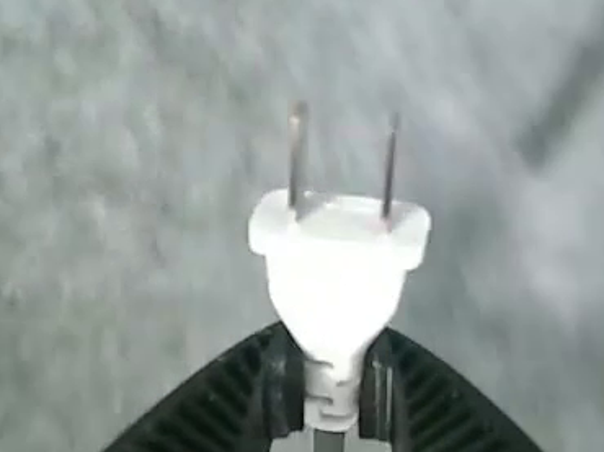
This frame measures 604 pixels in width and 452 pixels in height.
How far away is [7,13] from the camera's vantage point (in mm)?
142

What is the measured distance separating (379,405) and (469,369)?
5.4cm

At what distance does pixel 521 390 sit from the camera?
0.17 metres

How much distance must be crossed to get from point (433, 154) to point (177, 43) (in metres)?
0.05

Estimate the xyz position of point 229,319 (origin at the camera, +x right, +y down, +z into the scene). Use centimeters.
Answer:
(-1.6, 2.1, 16.8)

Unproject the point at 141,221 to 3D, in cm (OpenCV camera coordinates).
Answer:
(-3.3, -0.1, 15.9)

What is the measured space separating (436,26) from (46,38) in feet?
0.24

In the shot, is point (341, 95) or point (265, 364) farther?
point (341, 95)

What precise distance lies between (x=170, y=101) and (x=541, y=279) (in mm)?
84

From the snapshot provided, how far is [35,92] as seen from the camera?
0.15 metres

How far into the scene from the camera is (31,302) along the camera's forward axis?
17.4 centimetres

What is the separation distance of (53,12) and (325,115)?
53 millimetres

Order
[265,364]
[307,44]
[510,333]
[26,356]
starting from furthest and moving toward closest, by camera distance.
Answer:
[26,356] > [510,333] > [307,44] > [265,364]

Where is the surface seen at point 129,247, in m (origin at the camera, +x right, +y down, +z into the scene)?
(-0.037, 0.005, 0.163)

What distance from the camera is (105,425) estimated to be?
0.620ft

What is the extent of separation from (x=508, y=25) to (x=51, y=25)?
0.08 metres

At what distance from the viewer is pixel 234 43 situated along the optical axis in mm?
138

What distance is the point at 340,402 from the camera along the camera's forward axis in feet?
0.41

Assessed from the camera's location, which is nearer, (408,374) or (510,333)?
(408,374)

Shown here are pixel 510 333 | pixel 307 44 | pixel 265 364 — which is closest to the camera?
pixel 265 364

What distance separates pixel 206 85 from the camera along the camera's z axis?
0.468 ft

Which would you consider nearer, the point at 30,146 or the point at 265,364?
the point at 265,364

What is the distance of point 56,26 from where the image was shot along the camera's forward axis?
0.14m
